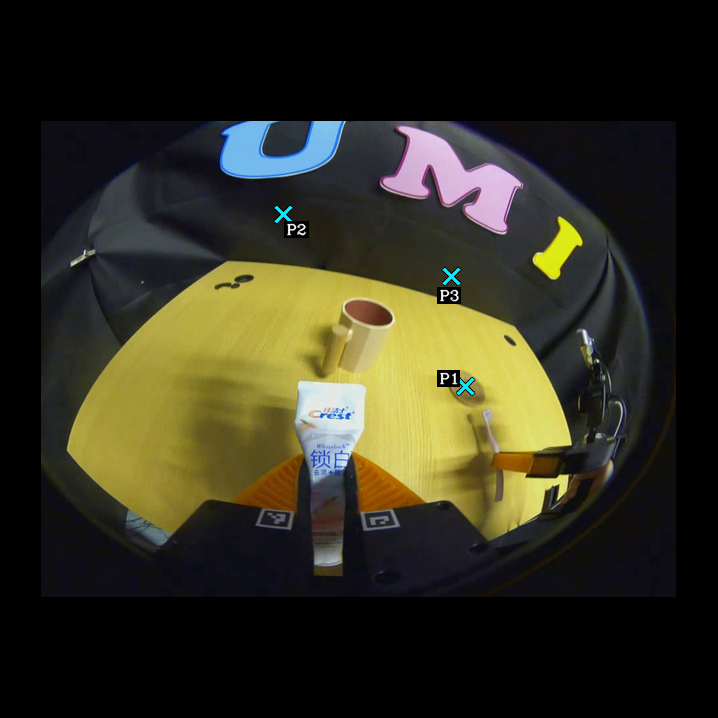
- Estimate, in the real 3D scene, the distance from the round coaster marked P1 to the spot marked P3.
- ~14.7 inches
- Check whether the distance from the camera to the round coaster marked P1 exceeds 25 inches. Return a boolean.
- false
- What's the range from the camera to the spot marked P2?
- ~15.1 inches
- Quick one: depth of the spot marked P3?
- ~21.2 inches
